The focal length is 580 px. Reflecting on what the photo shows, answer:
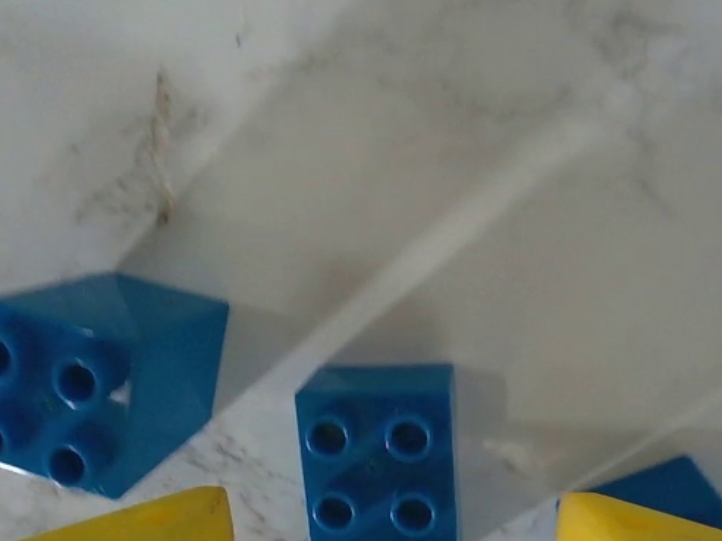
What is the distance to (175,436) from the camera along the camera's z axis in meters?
0.124

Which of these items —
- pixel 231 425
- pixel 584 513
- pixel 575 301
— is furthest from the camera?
pixel 231 425

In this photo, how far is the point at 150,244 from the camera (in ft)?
0.459

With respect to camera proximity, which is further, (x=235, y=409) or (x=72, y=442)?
(x=235, y=409)

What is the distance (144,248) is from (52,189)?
0.089 ft

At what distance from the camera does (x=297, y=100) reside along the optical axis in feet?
0.421

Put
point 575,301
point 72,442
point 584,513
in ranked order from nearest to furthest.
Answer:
point 584,513
point 72,442
point 575,301

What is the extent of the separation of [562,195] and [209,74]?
0.268ft

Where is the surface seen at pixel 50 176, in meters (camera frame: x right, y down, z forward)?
(-0.074, -0.022, 0.143)

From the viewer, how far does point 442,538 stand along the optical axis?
11.2 cm

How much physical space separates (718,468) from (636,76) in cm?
8.6

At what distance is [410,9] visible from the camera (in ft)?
0.397

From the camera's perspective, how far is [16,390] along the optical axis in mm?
104

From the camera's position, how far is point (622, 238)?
0.118 m

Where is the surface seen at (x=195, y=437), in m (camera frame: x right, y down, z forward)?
(-0.041, 0.042, 0.145)

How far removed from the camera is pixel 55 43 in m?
0.138

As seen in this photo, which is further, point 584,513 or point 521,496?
point 521,496

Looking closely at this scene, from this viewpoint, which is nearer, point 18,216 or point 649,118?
point 649,118

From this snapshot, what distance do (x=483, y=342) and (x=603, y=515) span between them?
5.4cm

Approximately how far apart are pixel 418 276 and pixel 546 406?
0.041 m

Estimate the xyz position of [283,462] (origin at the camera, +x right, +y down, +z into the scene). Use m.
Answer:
(-0.019, 0.047, 0.141)

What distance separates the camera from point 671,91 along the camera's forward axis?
0.371ft

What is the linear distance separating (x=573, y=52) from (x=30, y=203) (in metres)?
0.130
